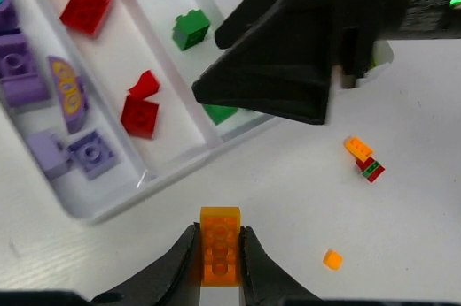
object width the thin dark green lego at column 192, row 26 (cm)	3.1
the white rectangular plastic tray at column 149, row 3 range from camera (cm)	38.1
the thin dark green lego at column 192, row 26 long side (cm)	4.4
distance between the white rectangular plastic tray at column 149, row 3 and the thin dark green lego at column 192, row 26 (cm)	6.6
